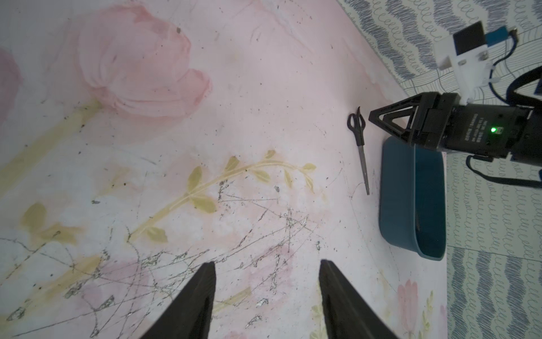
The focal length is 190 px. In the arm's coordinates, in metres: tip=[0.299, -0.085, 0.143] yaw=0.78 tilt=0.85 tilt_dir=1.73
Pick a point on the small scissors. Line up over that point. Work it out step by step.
Small scissors: pixel (358, 127)
Spot straight below the gripper: (200, 237)
Gap right in the picture ≈ 0.285 m
Gap up in the picture ≈ 0.168 m
Picture right, in the arm's axes = (cos(yaw), sin(yaw)) = (cos(0.78), sin(0.78)) = (0.711, 0.703)
Picture up, in the arm's axes = (-sin(yaw), cos(yaw)) = (-0.703, 0.711)
Move = gap right * picture right + gap up * picture up = 0.285 * (0.711, 0.703) + 0.168 * (-0.703, 0.711) = (0.085, 0.320) m
Target = tip + move = (0.299, -0.085) + (0.085, 0.320) = (0.384, 0.235) m
Distance to move = sqrt(0.085^2 + 0.320^2) = 0.331 m
Lined up to begin with (within 0.02 m)? 0.331 >= 0.02, so no
